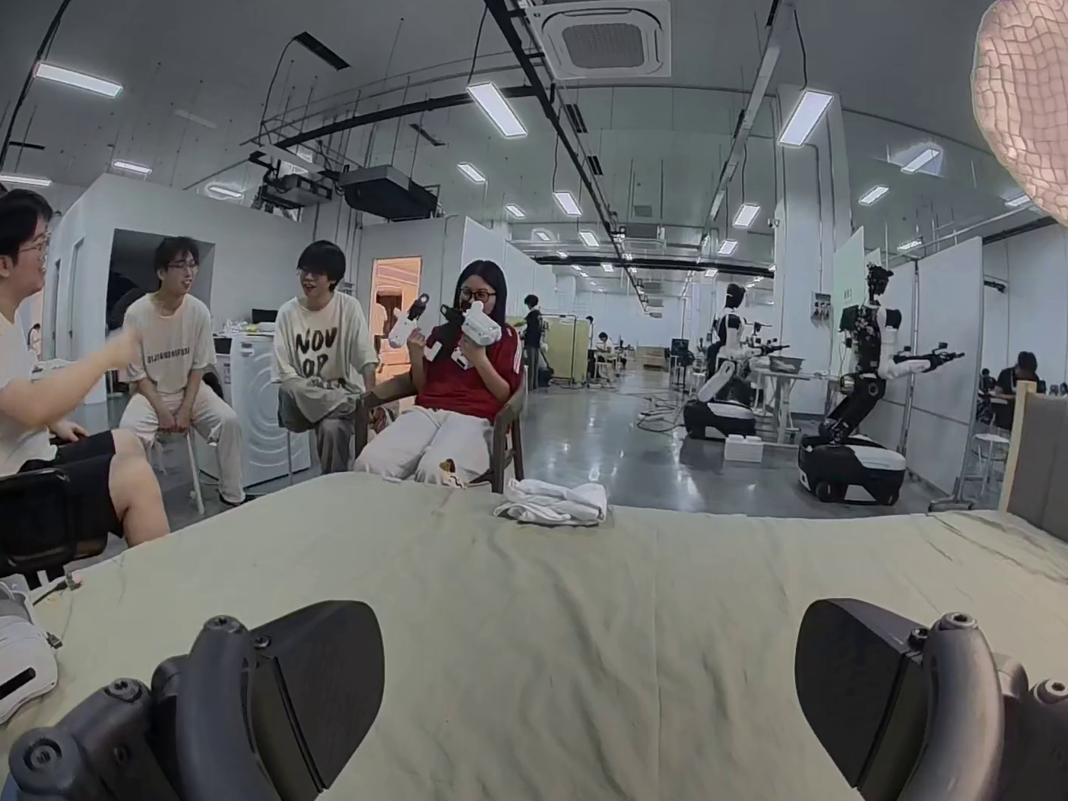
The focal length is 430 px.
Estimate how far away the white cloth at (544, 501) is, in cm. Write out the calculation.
Actual size ≈ 22.2 cm
Edges: (505, 499), (607, 506)
Size in the image = √((607 - 505)² + (506 - 499)²) = 102 px
Distance from the camera = focal length · actual size / size in the image = 430 · 22.2 / 102 = 93.6 cm
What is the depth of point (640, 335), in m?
7.68
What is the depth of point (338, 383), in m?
1.72
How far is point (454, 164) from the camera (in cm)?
695.1
